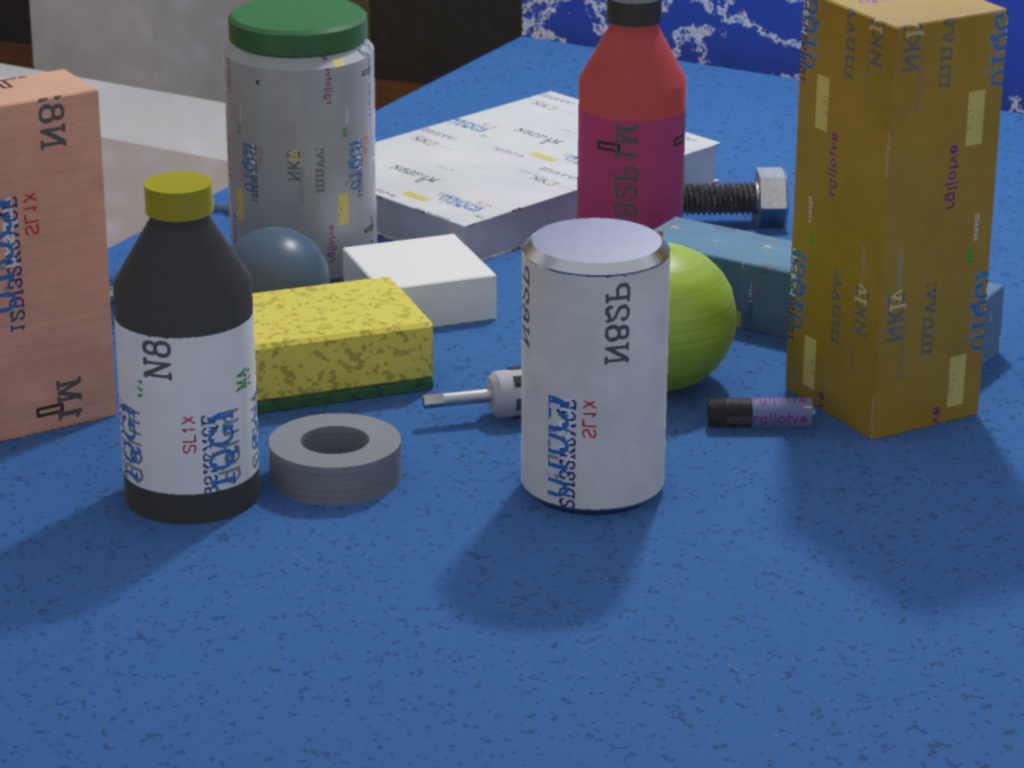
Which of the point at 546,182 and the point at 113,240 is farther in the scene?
the point at 113,240

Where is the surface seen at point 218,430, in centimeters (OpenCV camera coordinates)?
(-13.0, 2.1, 124.1)

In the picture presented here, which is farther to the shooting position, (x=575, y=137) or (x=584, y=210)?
(x=575, y=137)

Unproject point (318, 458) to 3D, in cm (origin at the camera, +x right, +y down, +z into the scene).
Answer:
(-8.8, 3.4, 127.5)

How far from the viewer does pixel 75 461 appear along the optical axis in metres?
1.317

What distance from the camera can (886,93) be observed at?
1.277 m

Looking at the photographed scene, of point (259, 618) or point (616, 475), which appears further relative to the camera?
point (616, 475)

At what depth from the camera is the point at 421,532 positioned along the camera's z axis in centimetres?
124.8

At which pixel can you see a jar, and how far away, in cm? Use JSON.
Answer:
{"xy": [302, 123], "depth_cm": 148.3}

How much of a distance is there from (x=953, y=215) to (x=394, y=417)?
11.28 inches

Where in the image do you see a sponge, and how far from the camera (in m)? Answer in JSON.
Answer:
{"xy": [339, 344], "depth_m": 1.368}

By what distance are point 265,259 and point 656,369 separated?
10.60 inches

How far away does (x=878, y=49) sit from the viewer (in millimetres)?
1276

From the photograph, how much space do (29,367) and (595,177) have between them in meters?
0.355

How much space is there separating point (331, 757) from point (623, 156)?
53.5 cm

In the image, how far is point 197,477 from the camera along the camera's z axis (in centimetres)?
124.6

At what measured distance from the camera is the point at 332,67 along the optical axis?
1476mm

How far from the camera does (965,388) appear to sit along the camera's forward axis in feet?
4.461

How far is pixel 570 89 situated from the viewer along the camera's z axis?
73.37 inches
